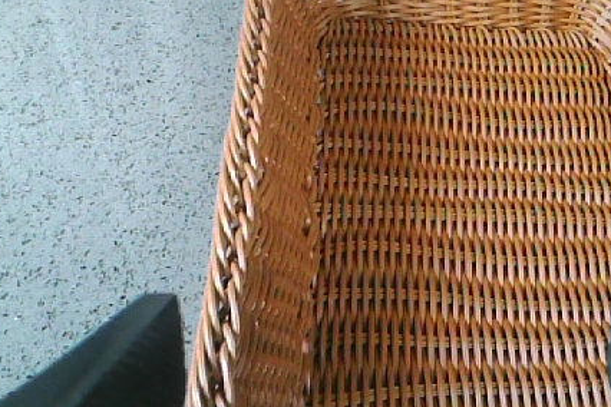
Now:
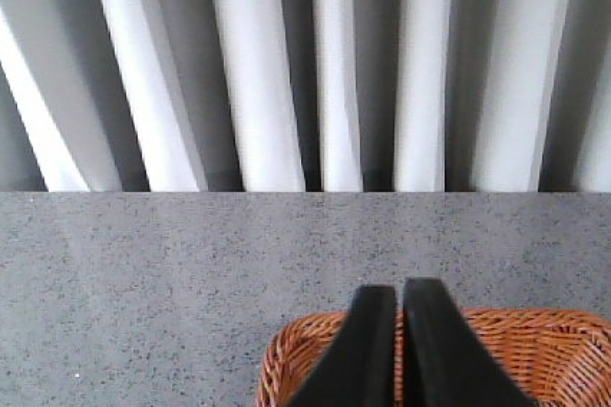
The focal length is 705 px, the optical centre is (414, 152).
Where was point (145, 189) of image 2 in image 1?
out of view
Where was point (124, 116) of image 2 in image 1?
out of view
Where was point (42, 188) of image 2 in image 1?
out of view
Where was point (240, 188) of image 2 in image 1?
out of view
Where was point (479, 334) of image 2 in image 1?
out of view
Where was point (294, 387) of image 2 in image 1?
out of view
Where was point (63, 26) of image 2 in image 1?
out of view
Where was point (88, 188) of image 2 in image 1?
out of view
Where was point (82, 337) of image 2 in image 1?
out of view
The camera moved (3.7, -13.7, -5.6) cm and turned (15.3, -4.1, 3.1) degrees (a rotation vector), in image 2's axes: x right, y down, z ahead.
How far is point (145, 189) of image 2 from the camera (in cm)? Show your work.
Match in image 1: out of view, so can't triangulate
Depth ≈ 69.3 cm
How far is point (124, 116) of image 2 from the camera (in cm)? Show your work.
Match in image 1: out of view, so can't triangulate
Depth ≈ 65.9 cm
